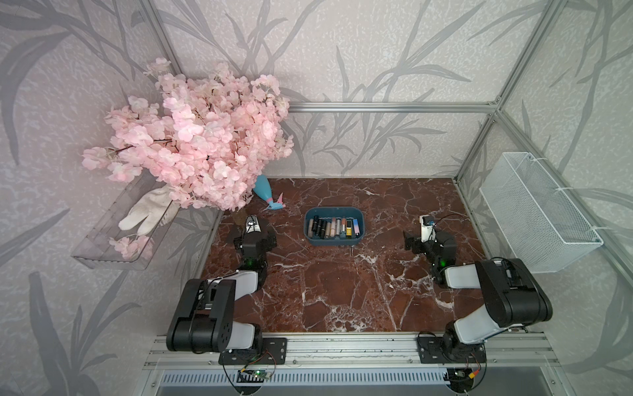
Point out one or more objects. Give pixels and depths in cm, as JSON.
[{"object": "beige nude lipstick tube", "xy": [310, 234], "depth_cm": 100.6}, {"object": "pink cherry blossom tree crown", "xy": [218, 155], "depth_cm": 64.8}, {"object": "dark square tree base", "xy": [237, 236], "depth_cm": 85.4}]
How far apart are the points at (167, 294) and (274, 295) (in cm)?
36.0
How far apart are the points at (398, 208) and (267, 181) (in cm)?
62.9
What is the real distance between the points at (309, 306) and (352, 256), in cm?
24.4
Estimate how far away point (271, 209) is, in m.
1.11
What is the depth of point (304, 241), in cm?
100.5
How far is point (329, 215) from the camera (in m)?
1.05
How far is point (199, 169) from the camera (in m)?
0.60
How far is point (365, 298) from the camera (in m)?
0.86
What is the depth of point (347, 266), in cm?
93.5
